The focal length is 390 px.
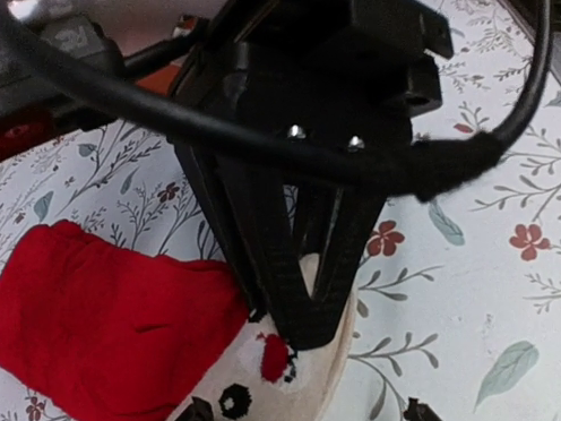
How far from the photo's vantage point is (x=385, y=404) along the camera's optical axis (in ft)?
0.363

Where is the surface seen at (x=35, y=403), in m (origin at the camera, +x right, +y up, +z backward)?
(-0.116, -0.087, -0.140)

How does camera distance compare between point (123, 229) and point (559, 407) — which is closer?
point (559, 407)

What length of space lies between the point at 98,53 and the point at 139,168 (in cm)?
16.3

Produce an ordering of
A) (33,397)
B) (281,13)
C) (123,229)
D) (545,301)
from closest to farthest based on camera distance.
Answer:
(281,13) < (545,301) < (33,397) < (123,229)

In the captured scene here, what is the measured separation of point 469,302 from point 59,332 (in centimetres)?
17.1

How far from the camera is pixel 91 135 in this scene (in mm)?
297

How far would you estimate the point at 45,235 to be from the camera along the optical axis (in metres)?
0.187

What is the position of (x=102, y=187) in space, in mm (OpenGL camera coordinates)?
(-118, 16, -237)

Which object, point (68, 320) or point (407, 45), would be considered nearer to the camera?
point (407, 45)

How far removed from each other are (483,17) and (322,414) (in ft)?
1.121

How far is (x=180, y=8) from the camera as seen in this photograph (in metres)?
0.101

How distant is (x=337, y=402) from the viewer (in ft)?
0.379

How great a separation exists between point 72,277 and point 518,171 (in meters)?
0.219

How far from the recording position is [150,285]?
0.151 meters

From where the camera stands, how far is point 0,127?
0.075 meters

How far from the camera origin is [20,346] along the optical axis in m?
0.149

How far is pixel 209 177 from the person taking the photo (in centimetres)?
12.3

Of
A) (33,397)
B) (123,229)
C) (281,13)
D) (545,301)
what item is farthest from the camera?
(123,229)

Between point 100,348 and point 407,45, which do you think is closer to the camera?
point 407,45

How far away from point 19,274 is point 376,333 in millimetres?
181

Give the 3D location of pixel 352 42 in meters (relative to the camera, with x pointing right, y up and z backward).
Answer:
(0.017, 0.042, -0.089)

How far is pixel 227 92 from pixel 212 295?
0.255ft
